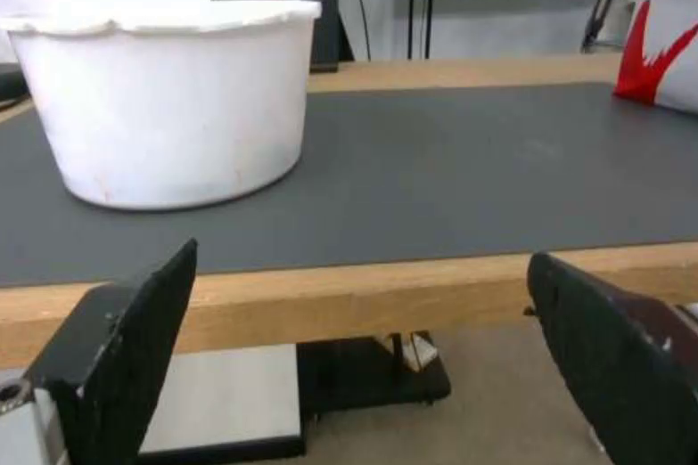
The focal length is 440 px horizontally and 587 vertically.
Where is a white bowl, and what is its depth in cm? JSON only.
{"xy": [168, 110], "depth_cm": 26.6}
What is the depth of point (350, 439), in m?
1.255
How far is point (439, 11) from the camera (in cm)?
300.3
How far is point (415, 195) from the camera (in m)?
0.319
